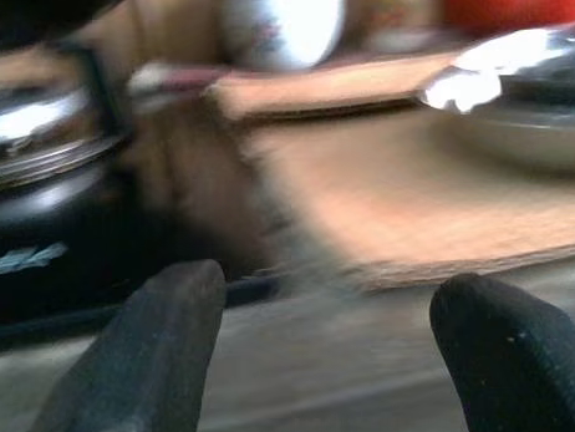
(1) How far away does the spot at pixel <375, 362> sit from the point where this was shot?
Solution: 5.5 inches
(2) Let me know the depth of the spot at pixel <316, 143>.
Solution: 12.0 inches
(3) From the camera, how far is the spot at pixel <542, 213>?
Solution: 7.4 inches
(4) Depth estimate for the spot at pixel <203, 335>, please.
Solution: 3.3 inches
(5) Tell me the distance from the camera to the spot at pixel <467, 304>.
Solution: 3.4 inches
(6) Could you estimate how far the spot at pixel <340, 390> is from the camera?
Solution: 5.5 inches
